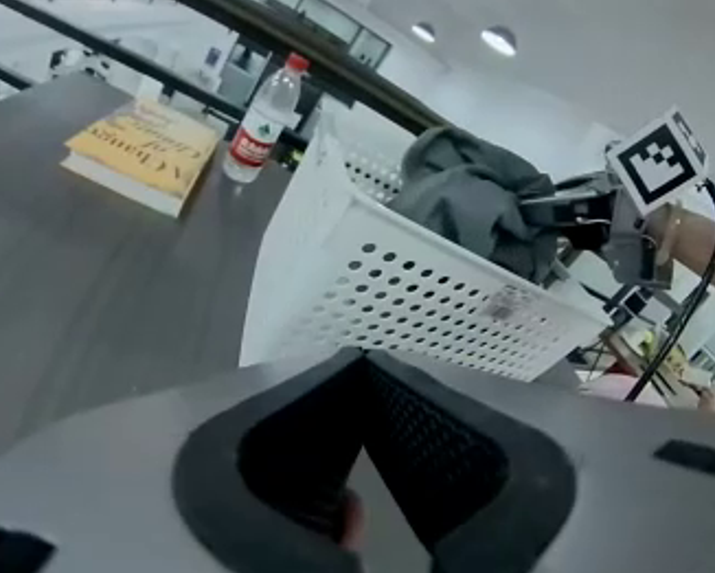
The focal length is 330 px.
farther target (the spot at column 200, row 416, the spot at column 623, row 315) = spot at column 623, row 315
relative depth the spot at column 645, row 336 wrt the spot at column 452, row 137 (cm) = 99.6
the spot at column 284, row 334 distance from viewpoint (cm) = 25.8
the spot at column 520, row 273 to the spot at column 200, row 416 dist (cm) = 32.4
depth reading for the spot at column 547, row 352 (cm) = 35.0
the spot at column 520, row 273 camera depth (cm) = 32.4
